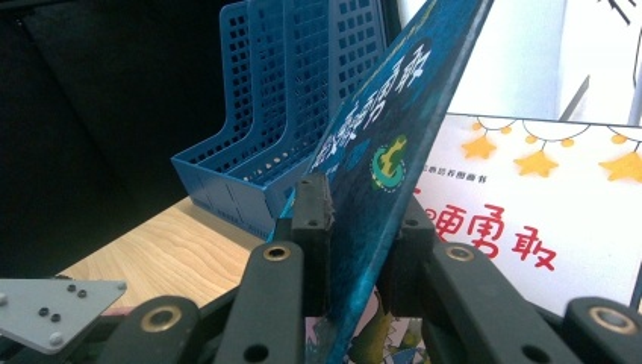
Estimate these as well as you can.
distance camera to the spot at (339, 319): 7.5cm
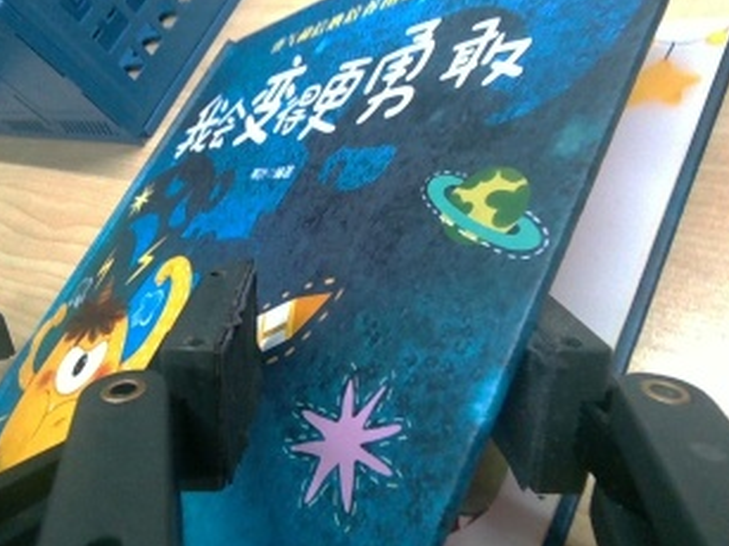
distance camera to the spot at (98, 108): 24.8cm
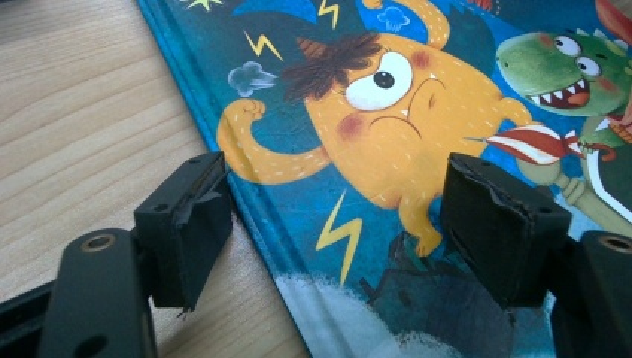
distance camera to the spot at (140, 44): 12.9cm
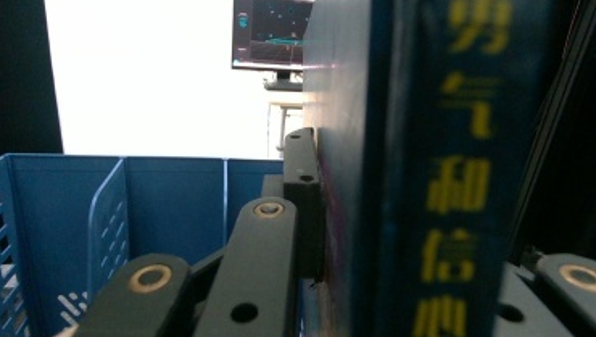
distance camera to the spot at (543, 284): 6.2cm
